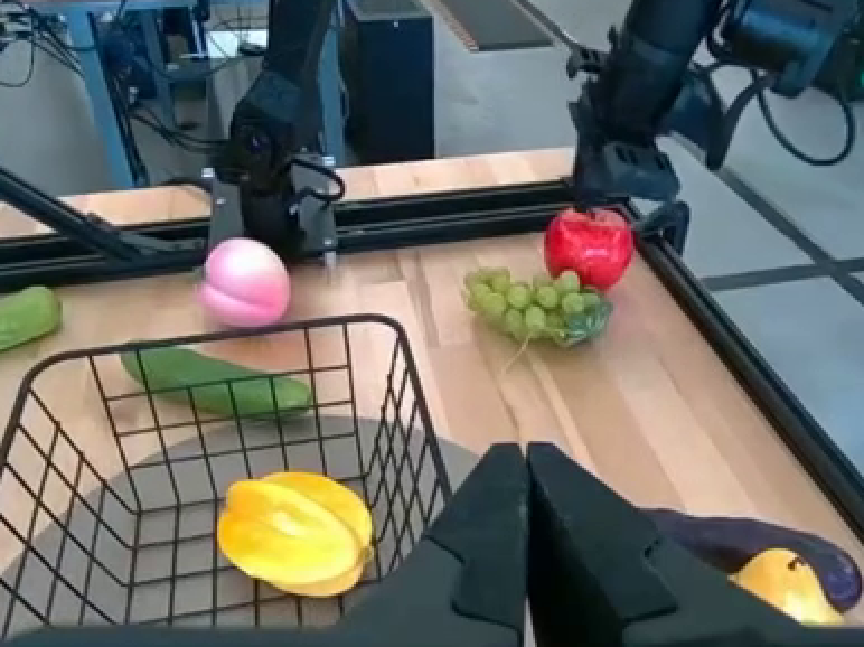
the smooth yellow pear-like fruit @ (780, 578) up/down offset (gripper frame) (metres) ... down by 0.17
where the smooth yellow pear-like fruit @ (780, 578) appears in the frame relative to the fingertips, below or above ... below
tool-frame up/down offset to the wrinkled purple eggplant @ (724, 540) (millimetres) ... down by 205
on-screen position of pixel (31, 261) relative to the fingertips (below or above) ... above
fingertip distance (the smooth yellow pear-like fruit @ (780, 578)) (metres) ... 0.31
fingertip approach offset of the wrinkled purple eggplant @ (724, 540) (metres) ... 0.28
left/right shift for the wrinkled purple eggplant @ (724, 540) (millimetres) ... right by 164
